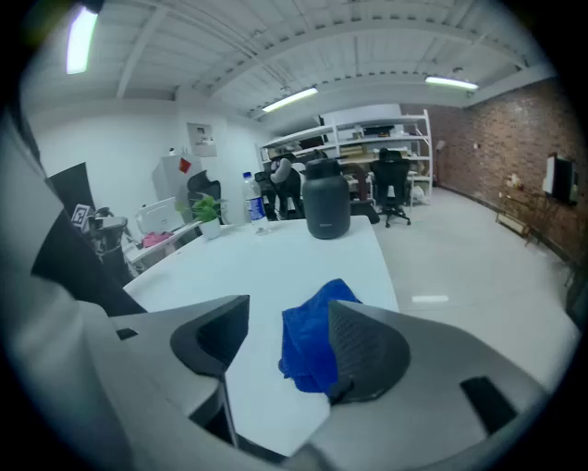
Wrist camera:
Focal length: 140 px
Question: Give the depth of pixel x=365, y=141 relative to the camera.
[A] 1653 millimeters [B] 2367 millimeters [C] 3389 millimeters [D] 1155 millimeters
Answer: B

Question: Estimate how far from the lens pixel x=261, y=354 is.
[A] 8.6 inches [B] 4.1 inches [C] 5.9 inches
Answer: C

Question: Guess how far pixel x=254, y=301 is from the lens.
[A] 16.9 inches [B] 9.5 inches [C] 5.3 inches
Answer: B

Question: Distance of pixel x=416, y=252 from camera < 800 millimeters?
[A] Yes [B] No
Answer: B

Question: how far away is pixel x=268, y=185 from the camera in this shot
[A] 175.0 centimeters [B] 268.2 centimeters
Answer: B

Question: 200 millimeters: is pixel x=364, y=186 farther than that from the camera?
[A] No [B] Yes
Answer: B

